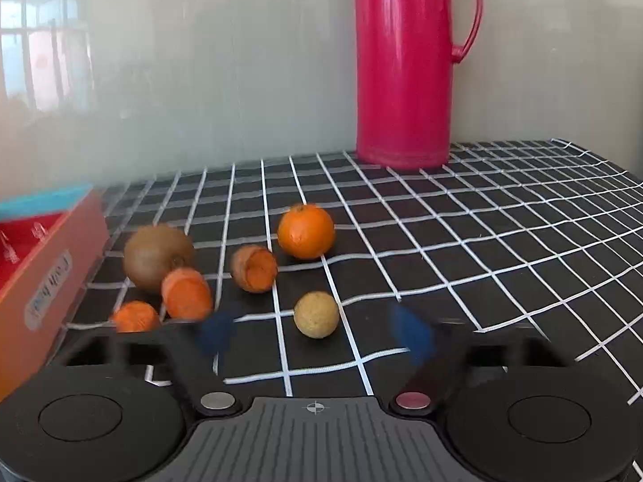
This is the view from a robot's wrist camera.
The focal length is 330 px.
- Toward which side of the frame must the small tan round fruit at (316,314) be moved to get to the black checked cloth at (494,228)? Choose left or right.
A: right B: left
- A
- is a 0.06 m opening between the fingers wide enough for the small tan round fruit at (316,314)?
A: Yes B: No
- A
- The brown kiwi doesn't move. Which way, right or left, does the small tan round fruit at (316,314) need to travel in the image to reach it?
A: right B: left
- B
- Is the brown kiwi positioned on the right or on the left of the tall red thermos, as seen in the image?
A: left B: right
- A
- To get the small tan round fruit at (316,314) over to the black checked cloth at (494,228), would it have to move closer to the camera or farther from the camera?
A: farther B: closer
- A
